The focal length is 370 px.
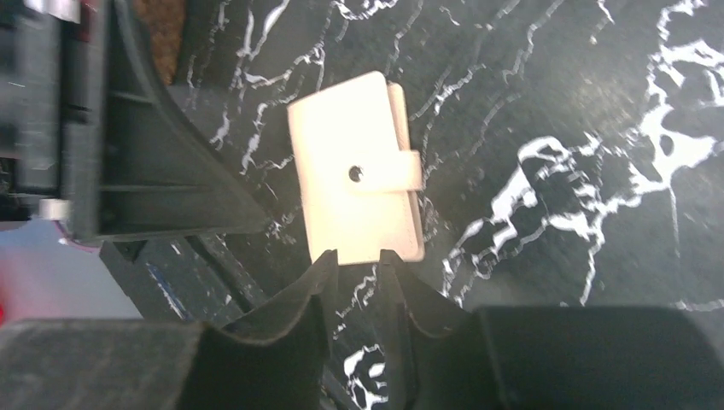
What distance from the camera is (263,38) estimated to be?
258mm

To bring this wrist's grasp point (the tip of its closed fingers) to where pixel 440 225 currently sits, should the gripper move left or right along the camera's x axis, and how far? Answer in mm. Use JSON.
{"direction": "right", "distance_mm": 53}

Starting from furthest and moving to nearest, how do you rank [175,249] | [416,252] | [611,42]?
1. [175,249]
2. [416,252]
3. [611,42]

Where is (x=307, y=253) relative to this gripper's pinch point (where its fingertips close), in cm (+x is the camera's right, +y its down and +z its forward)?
(-3.1, 1.4, 11.6)

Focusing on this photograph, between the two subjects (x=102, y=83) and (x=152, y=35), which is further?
(x=152, y=35)

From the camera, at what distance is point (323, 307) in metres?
0.091

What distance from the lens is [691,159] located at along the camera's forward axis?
0.509 ft

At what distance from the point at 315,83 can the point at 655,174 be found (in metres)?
0.191

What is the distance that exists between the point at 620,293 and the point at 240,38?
284 millimetres

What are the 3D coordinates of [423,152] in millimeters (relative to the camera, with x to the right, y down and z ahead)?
(35, -32, 212)

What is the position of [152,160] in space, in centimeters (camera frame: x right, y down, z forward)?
(-9.6, -2.2, 16.7)

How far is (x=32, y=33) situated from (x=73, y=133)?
1.47 inches

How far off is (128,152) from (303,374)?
0.144m

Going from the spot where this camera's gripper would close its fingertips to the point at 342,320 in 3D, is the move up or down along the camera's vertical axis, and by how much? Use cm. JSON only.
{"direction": "down", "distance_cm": 6.0}

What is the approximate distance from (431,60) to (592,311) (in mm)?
193

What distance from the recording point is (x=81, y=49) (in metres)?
0.148

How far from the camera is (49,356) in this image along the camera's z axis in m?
0.031

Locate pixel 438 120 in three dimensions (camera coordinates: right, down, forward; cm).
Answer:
(4.2, -4.9, 20.6)

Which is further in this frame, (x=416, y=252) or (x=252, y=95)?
(x=252, y=95)

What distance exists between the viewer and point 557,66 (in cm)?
17.4

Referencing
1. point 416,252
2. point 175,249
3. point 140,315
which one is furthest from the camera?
point 140,315

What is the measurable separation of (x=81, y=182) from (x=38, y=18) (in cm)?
6.1

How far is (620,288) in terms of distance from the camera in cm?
17.4

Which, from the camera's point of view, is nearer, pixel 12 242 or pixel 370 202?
pixel 370 202

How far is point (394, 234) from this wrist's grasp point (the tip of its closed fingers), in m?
0.073

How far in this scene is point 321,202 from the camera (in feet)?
0.759

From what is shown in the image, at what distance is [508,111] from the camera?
0.188m
